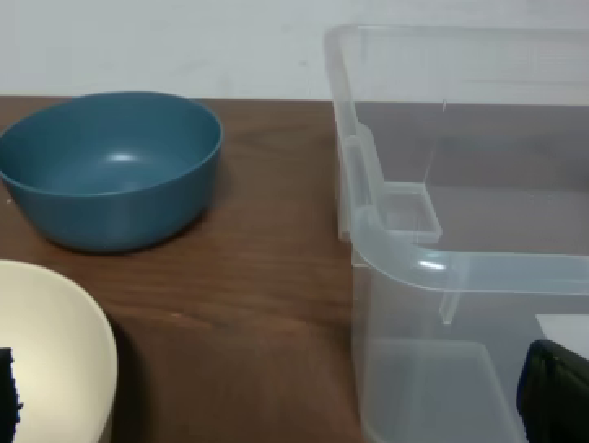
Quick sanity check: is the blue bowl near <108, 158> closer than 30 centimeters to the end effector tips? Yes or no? no
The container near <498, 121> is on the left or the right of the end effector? Going by the photo, right.
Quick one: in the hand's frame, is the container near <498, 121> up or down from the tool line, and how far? The gripper should go 6.3 centimeters down.
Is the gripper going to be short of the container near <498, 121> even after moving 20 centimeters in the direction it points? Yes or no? yes
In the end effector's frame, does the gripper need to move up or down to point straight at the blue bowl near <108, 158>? It's down in the gripper's frame.
